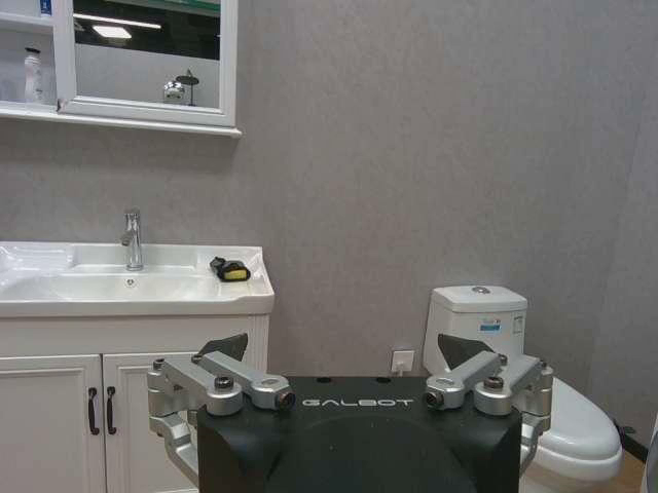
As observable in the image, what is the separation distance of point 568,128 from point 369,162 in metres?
0.847

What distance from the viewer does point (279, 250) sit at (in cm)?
143.4

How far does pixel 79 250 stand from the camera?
4.134ft

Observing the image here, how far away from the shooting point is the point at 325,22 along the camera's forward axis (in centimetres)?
131.0

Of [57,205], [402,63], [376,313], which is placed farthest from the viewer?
[376,313]

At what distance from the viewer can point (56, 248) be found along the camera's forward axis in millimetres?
1245

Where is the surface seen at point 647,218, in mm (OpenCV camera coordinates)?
(1339, -130, 1649)

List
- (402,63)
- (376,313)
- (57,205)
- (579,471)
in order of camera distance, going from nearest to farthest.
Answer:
(579,471), (57,205), (402,63), (376,313)

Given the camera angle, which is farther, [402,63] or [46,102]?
[402,63]

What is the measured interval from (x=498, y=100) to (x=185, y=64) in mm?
1112

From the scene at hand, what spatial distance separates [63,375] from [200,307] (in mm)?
343

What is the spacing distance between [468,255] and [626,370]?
2.956ft

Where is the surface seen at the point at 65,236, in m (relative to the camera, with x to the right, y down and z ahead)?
(-0.818, -0.041, 1.268)

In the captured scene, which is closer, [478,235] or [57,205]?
[57,205]

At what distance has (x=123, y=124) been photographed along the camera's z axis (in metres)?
1.135

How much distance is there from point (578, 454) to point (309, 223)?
41.00 inches

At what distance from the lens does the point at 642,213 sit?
1.665 meters

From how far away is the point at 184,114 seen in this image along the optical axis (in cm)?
116.9

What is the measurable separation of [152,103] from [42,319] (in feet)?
2.148

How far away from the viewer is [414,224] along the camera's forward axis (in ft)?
5.021

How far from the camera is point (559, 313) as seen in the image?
1771 millimetres

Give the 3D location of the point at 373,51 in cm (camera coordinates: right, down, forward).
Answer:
(17.1, -67.5, 136.5)

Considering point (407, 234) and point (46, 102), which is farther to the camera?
point (407, 234)
